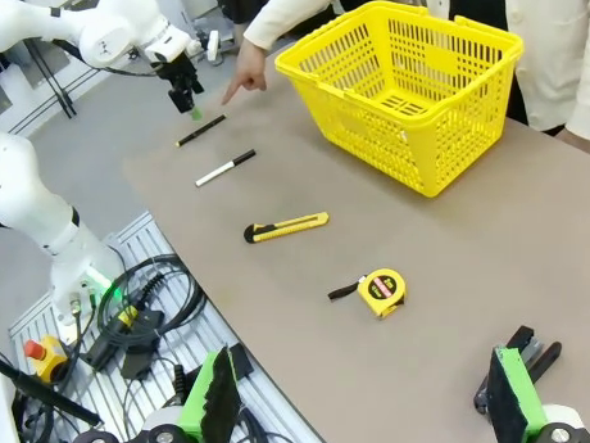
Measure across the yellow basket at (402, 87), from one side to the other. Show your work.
True size ≈ 27.8 cm
Opposite edges: (354, 155), (434, 18)
Size in pixels = √((434 - 354)² + (155 - 18)²) = 159 px
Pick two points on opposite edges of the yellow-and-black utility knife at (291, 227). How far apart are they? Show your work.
True size ≈ 14.4 cm
Opposite edges: (243, 235), (328, 221)
Size in pixels = √((328 - 243)² + (235 - 221)²) = 86 px
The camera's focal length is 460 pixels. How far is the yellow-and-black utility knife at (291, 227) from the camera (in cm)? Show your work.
Distance from the camera = focal length · true size / size in pixels = 460 · 14.4 / 86 = 77.0 cm
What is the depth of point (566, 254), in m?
0.60
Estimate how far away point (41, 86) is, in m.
3.34
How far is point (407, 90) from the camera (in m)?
0.91
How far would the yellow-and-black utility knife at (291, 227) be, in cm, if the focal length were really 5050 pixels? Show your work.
Distance from the camera = focal length · true size / size in pixels = 5050 · 14.4 / 86 = 845.6 cm
